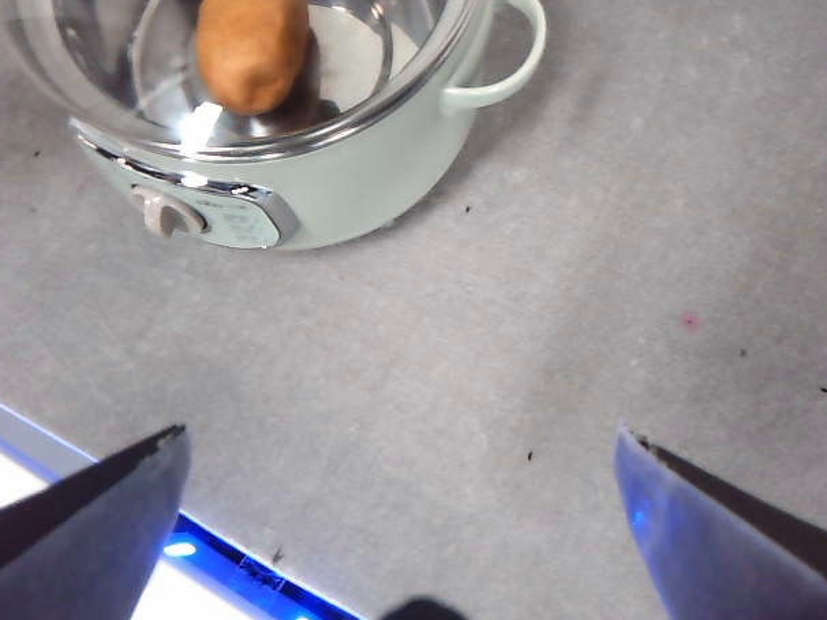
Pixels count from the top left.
If the gripper had to move its fingertip point to the lid, what x, y, z displacement in millimetres along the camera axes (x right, y down, z forward) would that be?
[-177, -184, 238]
Describe the potato's position with the gripper's fingertips as the reference point: three values x, y, z in millimetres, camera axes x right, y down, z forward.
[-87, -176, 200]
